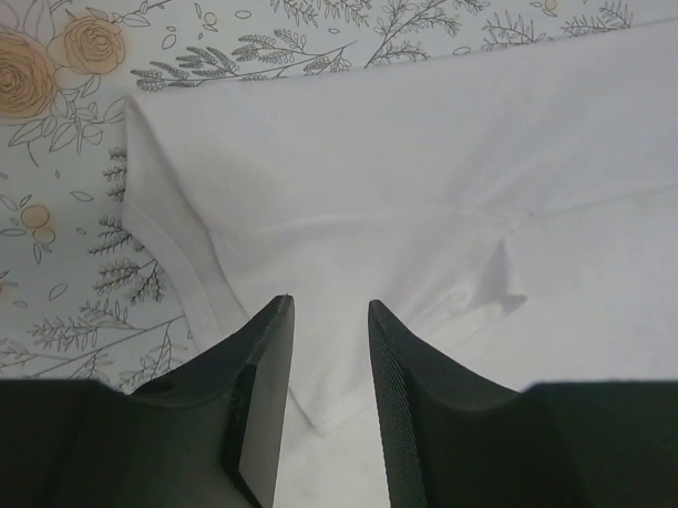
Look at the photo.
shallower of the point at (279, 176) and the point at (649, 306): the point at (279, 176)
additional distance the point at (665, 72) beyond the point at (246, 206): 5 centimeters
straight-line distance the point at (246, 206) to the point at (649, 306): 29 centimeters
